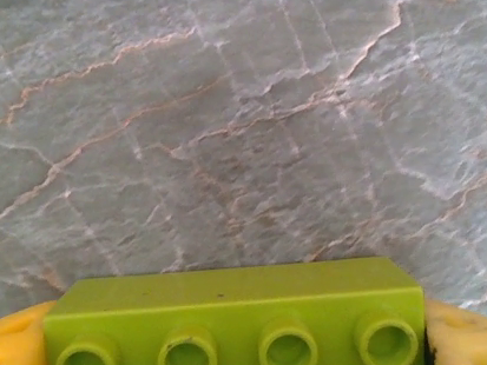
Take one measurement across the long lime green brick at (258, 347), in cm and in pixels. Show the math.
Real size ≈ 6.4 cm
Opposite edges: (47, 347), (422, 347)
Size in the image = 422 − 47 = 375 px
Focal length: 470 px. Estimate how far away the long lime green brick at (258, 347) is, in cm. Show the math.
Distance from the camera = focal length × real size / size in the image = 470 × 6.4 / 375 = 8.0 cm
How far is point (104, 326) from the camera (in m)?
0.08
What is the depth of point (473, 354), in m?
0.07
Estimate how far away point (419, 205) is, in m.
0.10
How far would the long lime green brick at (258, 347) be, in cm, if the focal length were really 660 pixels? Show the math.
Distance from the camera = focal length × real size / size in the image = 660 × 6.4 / 375 = 11.3 cm
